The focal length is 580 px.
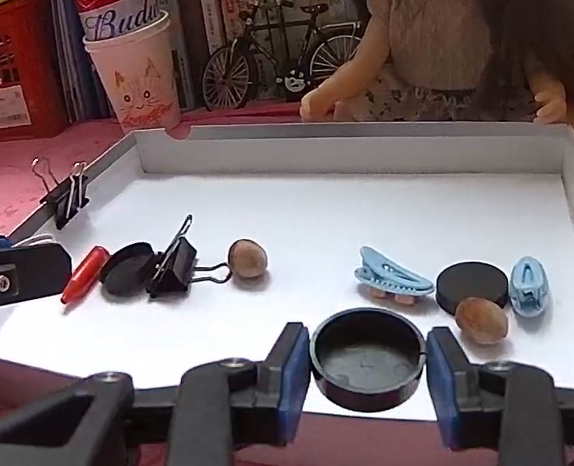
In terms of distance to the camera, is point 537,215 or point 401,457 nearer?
point 401,457

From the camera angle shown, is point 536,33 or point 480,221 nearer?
point 480,221

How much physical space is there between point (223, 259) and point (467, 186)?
5.89 inches

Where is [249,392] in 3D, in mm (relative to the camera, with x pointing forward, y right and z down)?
(100, -7, 28)

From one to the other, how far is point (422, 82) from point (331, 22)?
0.133 meters

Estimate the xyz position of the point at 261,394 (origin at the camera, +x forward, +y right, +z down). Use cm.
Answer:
(10.0, -0.5, 2.9)

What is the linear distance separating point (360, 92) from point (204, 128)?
11.3 centimetres

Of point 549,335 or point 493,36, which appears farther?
point 493,36

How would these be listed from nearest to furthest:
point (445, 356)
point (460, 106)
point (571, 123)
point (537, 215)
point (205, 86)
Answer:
point (445, 356), point (537, 215), point (571, 123), point (460, 106), point (205, 86)

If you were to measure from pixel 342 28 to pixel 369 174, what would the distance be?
179 millimetres

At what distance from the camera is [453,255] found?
0.913 ft

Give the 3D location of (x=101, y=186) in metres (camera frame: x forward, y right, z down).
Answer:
(0.375, -0.125, -0.030)

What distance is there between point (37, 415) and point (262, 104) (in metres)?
0.443

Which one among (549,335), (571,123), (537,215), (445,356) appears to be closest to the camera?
(445,356)

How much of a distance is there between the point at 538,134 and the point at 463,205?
6.7 centimetres

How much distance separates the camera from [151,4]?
44.8cm

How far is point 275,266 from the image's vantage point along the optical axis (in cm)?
29.6

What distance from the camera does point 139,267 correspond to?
29.4 centimetres

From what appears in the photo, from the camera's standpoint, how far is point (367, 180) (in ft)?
1.169

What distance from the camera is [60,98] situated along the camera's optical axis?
55.8 cm

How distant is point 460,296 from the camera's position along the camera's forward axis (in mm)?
242

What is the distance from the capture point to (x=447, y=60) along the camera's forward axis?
0.376 meters

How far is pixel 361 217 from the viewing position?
1.056 feet
